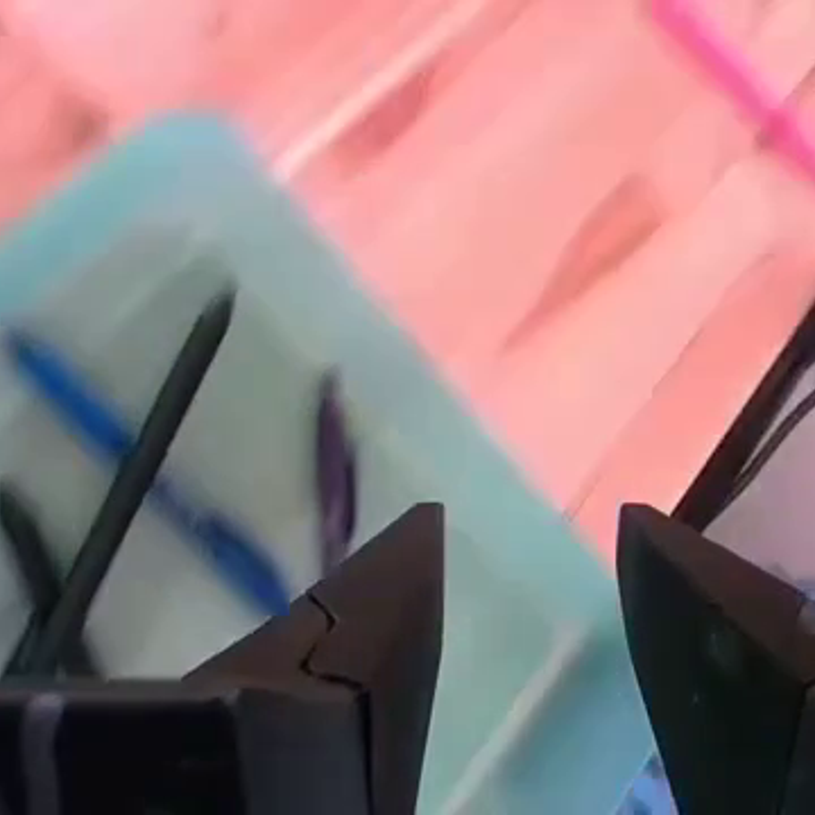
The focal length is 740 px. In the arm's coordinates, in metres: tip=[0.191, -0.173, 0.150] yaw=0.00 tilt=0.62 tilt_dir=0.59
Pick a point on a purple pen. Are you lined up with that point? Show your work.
Purple pen: pixel (331, 462)
Spot straight below the gripper: (256, 462)
Error right in the picture ~ 0.027 m
Error up in the picture ~ -0.001 m
Picture right, in the arm's axes = (cos(yaw), sin(yaw)) = (cos(0.00), sin(0.00)) = (1.000, 0.000)
Picture up, in the arm's axes = (-sin(yaw), cos(yaw)) = (0.000, 1.000)
Move = error right * picture right + error up * picture up = 0.027 * (1.000, 0.000) + (-0.001) * (0.000, 1.000) = (0.027, -0.001) m
Target = tip + move = (0.191, -0.173) + (0.027, -0.001) = (0.218, -0.174) m
Length of the move = sqrt(0.027**2 + (-0.001)**2) = 0.027 m
Lined up (within 0.02 m)? 0.027 >= 0.02, so no
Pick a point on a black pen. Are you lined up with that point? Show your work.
Black pen: pixel (146, 462)
Spot straight below the gripper: (256, 462)
Error right in the picture ~ -0.037 m
Error up in the picture ~ 0.002 m
Picture right, in the arm's axes = (cos(yaw), sin(yaw)) = (cos(0.00), sin(0.00)) = (1.000, 0.000)
Picture up, in the arm's axes = (-sin(yaw), cos(yaw)) = (0.000, 1.000)
Move = error right * picture right + error up * picture up = -0.037 * (1.000, 0.000) + 0.002 * (0.000, 1.000) = (-0.037, 0.002) m
Target = tip + move = (0.191, -0.173) + (-0.037, 0.002) = (0.154, -0.171) m
Length of the move = sqrt((-0.037)**2 + 0.002**2) = 0.037 m
Lined up (within 0.02 m)? 0.037 >= 0.02, so no
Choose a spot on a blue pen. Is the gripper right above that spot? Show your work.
Blue pen: pixel (109, 431)
Spot straight below the gripper: (256, 462)
Error right in the picture ~ -0.047 m
Error up in the picture ~ 0.012 m
Picture right, in the arm's axes = (cos(yaw), sin(yaw)) = (cos(0.00), sin(0.00)) = (1.000, 0.000)
Picture up, in the arm's axes = (-sin(yaw), cos(yaw)) = (0.000, 1.000)
Move = error right * picture right + error up * picture up = -0.047 * (1.000, 0.000) + 0.012 * (0.000, 1.000) = (-0.047, 0.012) m
Target = tip + move = (0.191, -0.173) + (-0.047, 0.012) = (0.144, -0.161) m
Length of the move = sqrt((-0.047)**2 + 0.012**2) = 0.049 m
Lined up (within 0.02 m)? 0.049 >= 0.02, so no
